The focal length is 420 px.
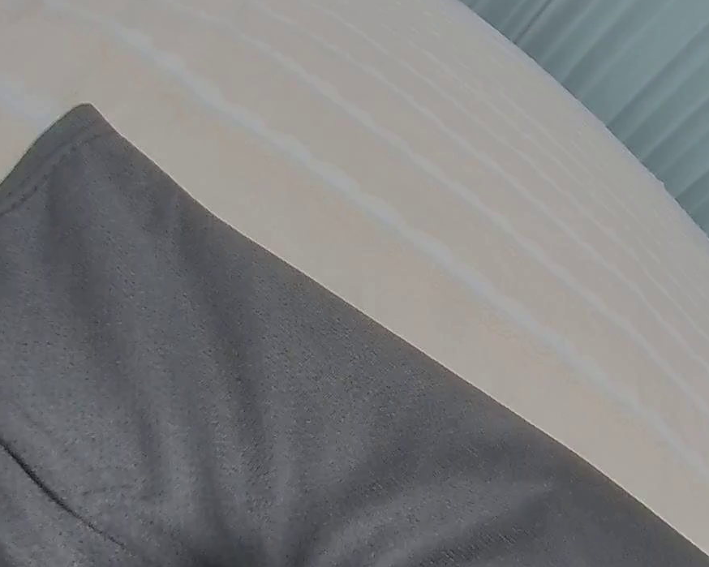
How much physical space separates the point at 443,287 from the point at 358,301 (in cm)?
4.8

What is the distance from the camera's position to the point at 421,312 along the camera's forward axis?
7.05 inches

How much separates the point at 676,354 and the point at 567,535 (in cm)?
26.6

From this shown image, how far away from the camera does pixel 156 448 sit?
97 millimetres

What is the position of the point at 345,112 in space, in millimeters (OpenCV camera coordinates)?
(-9, -107, 274)

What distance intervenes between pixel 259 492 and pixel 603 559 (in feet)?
0.426

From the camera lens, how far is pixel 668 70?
1124 millimetres

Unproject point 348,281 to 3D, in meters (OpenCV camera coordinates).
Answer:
(-0.002, -0.001, 0.174)

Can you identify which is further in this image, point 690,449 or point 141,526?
point 690,449

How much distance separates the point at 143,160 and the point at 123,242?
4.8 cm

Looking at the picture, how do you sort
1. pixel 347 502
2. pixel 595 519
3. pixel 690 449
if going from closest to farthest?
pixel 347 502
pixel 595 519
pixel 690 449

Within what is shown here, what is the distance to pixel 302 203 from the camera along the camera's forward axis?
19.5 cm

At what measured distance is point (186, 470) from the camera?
9.6cm

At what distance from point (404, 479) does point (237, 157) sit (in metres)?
0.155

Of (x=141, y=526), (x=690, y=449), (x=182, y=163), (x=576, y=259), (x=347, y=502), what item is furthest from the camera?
(x=576, y=259)

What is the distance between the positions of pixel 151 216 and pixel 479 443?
13.6 centimetres

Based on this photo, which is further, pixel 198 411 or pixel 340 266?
pixel 340 266

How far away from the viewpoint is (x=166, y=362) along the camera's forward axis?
11.3 centimetres

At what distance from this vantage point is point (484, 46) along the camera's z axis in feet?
2.467

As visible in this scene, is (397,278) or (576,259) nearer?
(397,278)

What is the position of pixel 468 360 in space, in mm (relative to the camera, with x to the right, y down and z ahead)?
(47, 31, 171)

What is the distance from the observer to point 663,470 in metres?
0.176

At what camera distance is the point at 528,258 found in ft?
0.843
